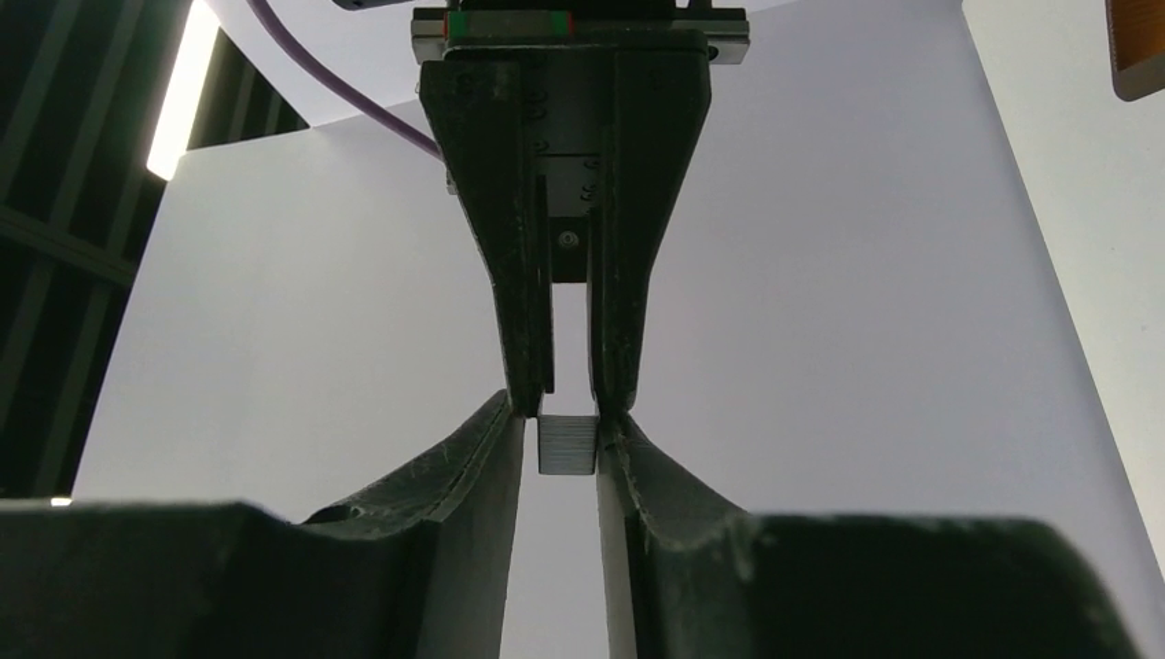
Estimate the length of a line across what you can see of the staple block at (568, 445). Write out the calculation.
Actual size ≈ 1.3 cm
Opposite edges: (568, 416), (568, 474)
Apparent size = 474 - 416 = 58 px
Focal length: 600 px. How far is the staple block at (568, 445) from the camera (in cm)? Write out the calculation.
Depth = focal length · actual size / apparent size = 600 · 1.3 / 58 = 13.4 cm
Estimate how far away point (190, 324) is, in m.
0.857
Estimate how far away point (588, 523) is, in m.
0.621
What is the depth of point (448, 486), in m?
0.086
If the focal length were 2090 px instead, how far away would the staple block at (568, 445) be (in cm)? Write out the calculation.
Depth = focal length · actual size / apparent size = 2090 · 1.3 / 58 = 46.8 cm
